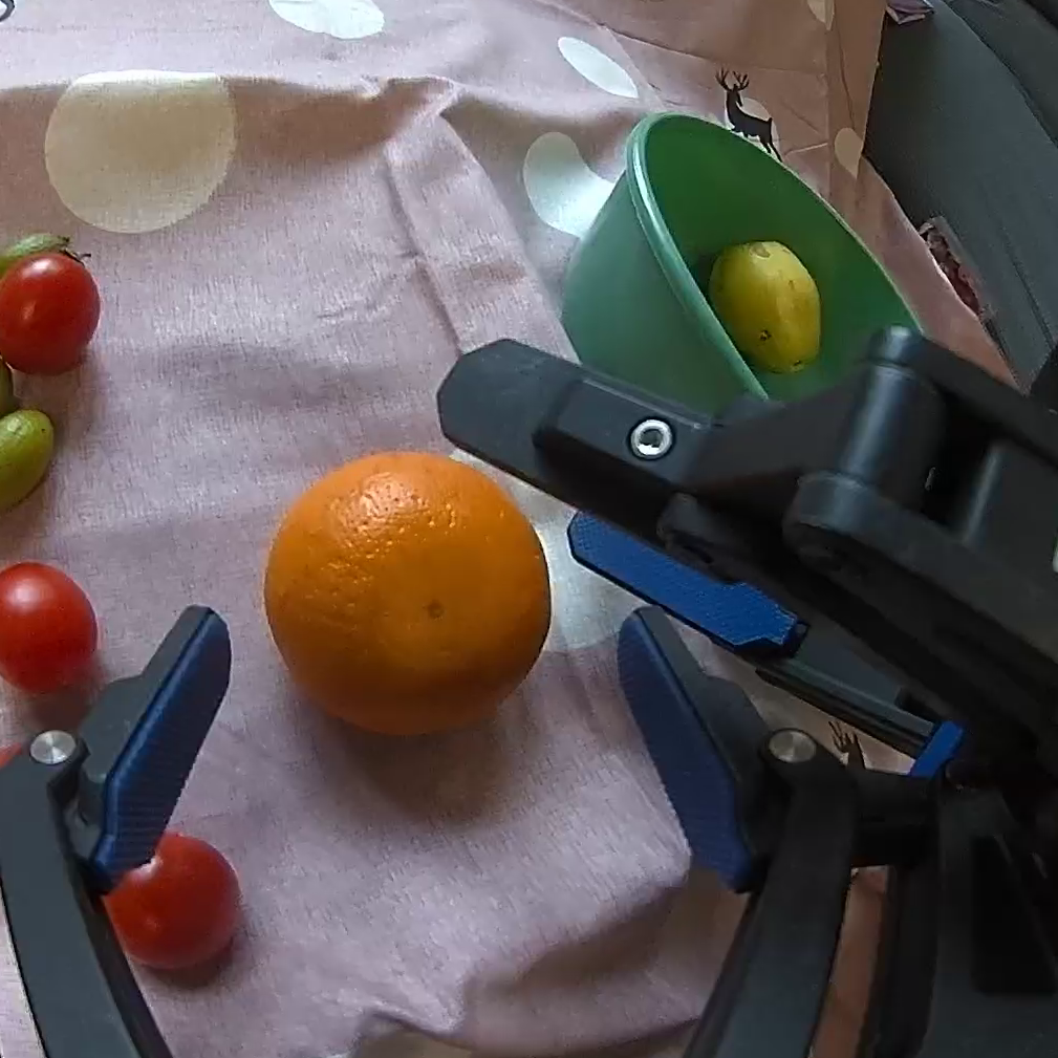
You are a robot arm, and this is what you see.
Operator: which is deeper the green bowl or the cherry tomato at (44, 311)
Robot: the green bowl
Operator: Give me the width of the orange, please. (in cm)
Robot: 5.8 centimeters
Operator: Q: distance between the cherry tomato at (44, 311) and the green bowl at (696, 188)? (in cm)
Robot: 25.4 centimeters
